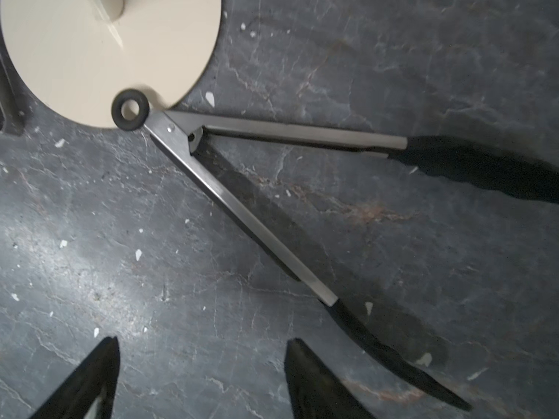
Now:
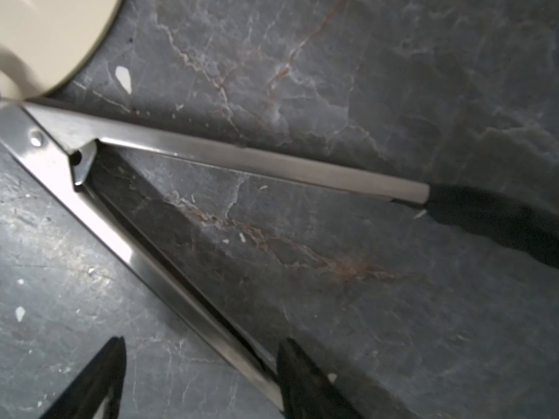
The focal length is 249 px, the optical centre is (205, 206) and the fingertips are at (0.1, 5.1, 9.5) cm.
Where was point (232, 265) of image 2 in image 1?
[283, 213]
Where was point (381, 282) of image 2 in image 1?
[394, 223]
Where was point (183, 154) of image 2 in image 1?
[253, 131]
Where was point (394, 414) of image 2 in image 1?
[429, 341]
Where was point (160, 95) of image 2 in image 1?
[232, 106]
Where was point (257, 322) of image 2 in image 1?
[304, 258]
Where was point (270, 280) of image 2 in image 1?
[311, 224]
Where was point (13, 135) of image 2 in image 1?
[158, 127]
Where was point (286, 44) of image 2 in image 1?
[305, 71]
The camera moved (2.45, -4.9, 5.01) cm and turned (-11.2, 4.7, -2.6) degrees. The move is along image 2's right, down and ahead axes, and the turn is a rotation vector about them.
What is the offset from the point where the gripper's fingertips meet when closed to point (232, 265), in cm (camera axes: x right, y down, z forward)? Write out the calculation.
Match in image 1: (283, 213)
Lens distortion: small
Without the rotation = (283, 213) rotated by (11.2, -4.7, 2.6) degrees = (263, 167)
Parallax in y = 167 - 265 = -98 px
Pixels from centre = 167 - 206 = -39 px
Depth = (focal length * move down - pixels from centre * move ahead) / parallax = (249 * (-4.9) - (-39) * 5.01) / (-98) = (-1220.1 - (-195.39)) / (-98) = -1024.71 / (-98) = 10.5 cm
Right of the camera ≈ 1.1 cm
Down from the camera ≈ 2.3 cm
From the fingertips = (right, down, depth) - fingertips = (1.1, 2.3, 10.5) - (0.1, 5.1, 9.5) = (1.0, -2.8, 1.0) cm
Between the fingers? no
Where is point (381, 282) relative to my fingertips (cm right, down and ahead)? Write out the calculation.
Match in image 1: (394, 223)
Lens distortion: small
Without the rotation = (394, 223) rotated by (11.2, -4.7, 2.6) degrees = (364, 182)
Parallax in y = 182 - 282 = -100 px
Pixels from centre = 182 - 206 = -24 px
Depth = (focal length * move down - pixels from centre * move ahead) / parallax = (249 * (-4.9) - (-24) * 5.01) / (-100) = (-1220.1 - (-120.24)) / (-100) = -1099.86 / (-100) = 11.0 cm
Right of the camera ≈ 7.8 cm
Down from the camera ≈ 3.1 cm
From the fingertips = (right, down, depth) - fingertips = (7.8, 3.1, 11.0) - (0.1, 5.1, 9.5) = (7.7, -2.0, 1.5) cm
Between the fingers? no
